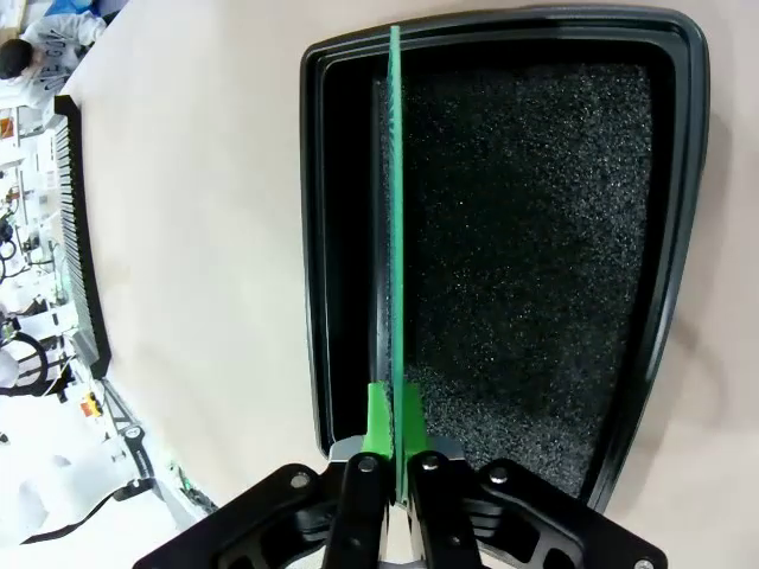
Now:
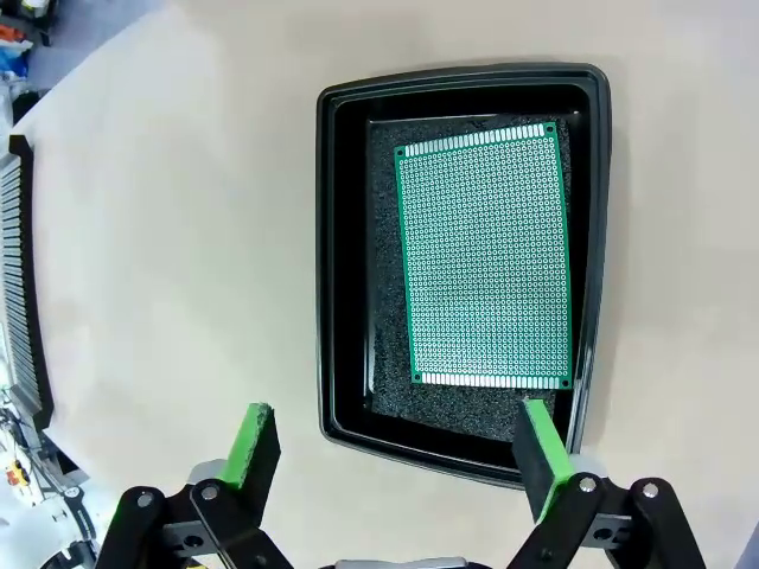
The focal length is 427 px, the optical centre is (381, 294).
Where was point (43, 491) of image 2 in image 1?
[115, 421]
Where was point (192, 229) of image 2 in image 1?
[211, 200]
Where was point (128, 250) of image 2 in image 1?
[159, 216]
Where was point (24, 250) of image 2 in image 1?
[76, 207]
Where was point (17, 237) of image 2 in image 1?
[69, 194]
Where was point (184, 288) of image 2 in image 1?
[207, 261]
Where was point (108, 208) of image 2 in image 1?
[141, 170]
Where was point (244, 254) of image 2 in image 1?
[258, 232]
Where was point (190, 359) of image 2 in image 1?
[217, 334]
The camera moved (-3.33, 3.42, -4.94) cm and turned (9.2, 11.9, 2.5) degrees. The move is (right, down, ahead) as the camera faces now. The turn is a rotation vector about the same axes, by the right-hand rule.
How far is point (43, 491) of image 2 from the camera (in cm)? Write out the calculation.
Match in image 1: (115, 421)
Lens distortion: too large to triangulate
Depth by eye ≈ 136.1 cm
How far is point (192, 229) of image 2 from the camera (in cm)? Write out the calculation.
Match in image 1: (211, 200)
Lens distortion: too large to triangulate
Depth by eye ≈ 31.0 cm
